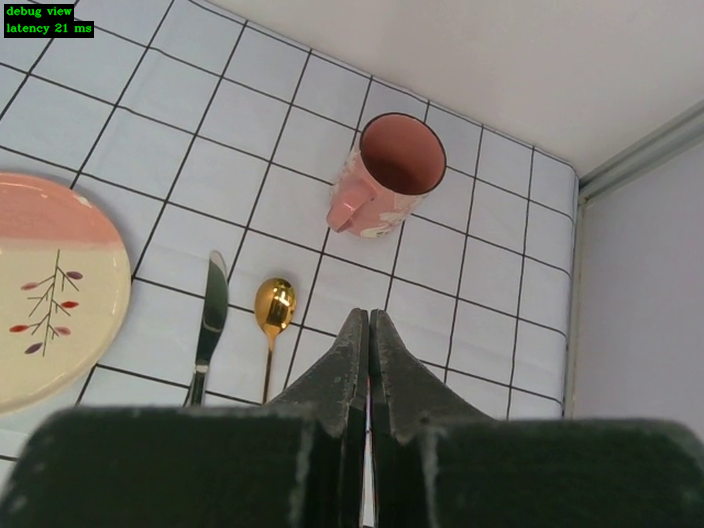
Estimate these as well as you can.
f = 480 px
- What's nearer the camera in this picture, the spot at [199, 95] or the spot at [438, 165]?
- The closer one is the spot at [438, 165].
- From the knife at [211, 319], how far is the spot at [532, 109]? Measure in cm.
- I get 46.7 cm.
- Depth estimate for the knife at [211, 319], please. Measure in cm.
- Approximately 45.4 cm.
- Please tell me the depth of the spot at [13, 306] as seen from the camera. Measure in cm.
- Roughly 40.6 cm from the viewpoint.
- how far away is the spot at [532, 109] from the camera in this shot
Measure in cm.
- About 59.9 cm.
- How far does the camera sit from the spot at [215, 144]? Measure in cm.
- 51.2 cm.
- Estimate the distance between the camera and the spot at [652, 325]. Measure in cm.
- Maybe 51.1 cm.
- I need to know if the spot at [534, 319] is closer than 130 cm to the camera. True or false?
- True
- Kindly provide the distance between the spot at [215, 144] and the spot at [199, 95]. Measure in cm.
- They're about 6.2 cm apart.
